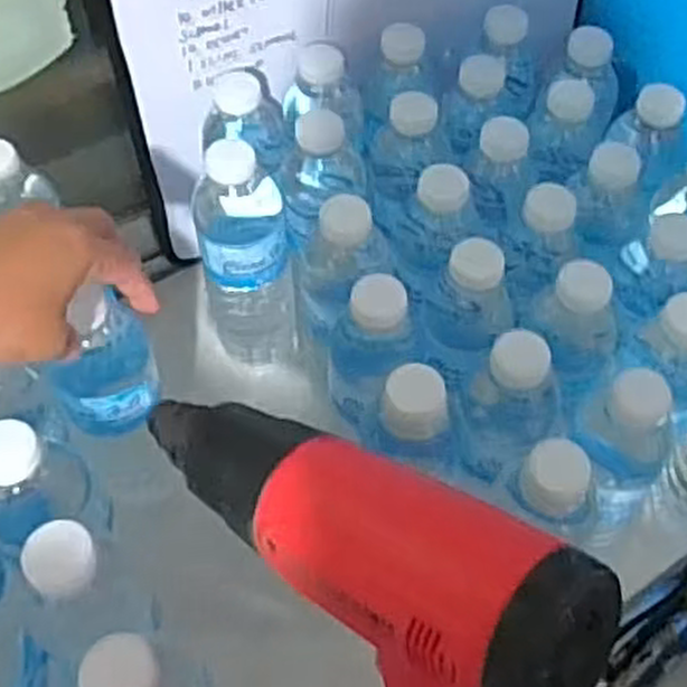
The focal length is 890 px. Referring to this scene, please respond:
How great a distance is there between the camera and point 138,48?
1.913 ft

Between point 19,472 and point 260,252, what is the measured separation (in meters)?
0.222

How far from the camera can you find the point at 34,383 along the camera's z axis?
1.719 feet

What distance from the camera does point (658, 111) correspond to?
590 millimetres

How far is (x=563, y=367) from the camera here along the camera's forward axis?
55.2 cm

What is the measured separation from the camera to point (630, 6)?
70.4 centimetres

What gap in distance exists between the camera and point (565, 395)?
550mm

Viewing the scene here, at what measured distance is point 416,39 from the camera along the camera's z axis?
0.625m

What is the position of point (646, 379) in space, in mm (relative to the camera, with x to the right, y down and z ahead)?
(159, 18, 458)

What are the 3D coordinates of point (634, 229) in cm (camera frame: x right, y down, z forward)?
(19.5, -7.6, 57.8)

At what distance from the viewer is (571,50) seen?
626 mm

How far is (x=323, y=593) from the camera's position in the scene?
379 millimetres

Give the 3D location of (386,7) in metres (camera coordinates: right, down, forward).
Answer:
(0.033, -0.248, 0.645)
